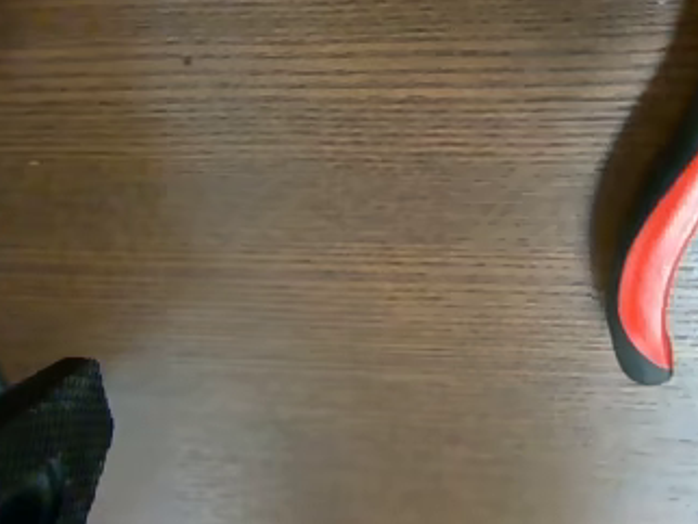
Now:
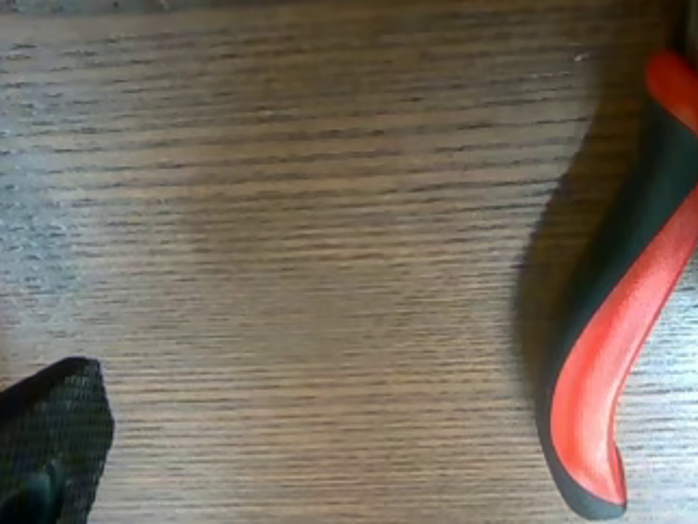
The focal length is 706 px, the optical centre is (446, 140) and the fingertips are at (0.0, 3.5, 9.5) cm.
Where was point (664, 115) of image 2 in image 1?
out of view
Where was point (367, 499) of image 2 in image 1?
[455, 370]
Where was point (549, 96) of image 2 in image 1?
[637, 30]
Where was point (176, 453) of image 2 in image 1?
[309, 318]
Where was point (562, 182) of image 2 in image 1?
[641, 100]
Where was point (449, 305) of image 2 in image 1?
[542, 199]
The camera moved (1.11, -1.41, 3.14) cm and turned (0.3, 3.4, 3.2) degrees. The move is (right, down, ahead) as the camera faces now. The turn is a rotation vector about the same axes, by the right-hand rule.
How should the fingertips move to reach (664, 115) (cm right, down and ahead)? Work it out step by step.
Match in image 1: out of view, so can't triangulate
Depth by eye: about 8.2 cm
Right of the camera = (x - centre x) * depth / focal length = (664 - 446) * 8.2 / 706 = 2.5 cm
Down from the camera = (y - centre y) * depth / focal length = (115 - 140) * 8.2 / 706 = -0.3 cm
Offset = (right, down, depth) - fingertips = (2.5, -0.3, 8.2) - (0.0, 3.5, 9.5) = (2.5, -3.8, -1.3) cm
Between the fingers? no
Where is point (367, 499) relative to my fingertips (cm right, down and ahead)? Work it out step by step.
Match in image 1: (455, 370)
Lens distortion: small
Without the rotation = (455, 370) rotated by (-0.3, -3.4, -3.2) degrees = (426, 375)
Shift in y = 375 - 499 = -124 px
Pixels from centre = 375 - 140 = 235 px
Depth = (focal length * move down - pixels from centre * move ahead) / shift = (706 * (-1.41) - 235 * 3.14) / (-124) = (-995.46 - 737.9) / (-124) = -1733.36 / (-124) = 14.0 cm
Right of the camera = (x - centre x) * depth / focal length = (367 - 446) * 14.0 / 706 = -1.6 cm
Down from the camera = (y - centre y) * depth / focal length = (499 - 140) * 14.0 / 706 = 7.1 cm
Offset = (right, down, depth) - fingertips = (-1.6, 7.1, 14.0) - (0.0, 3.5, 9.5) = (-1.6, 3.6, 4.5) cm
Between the fingers? no
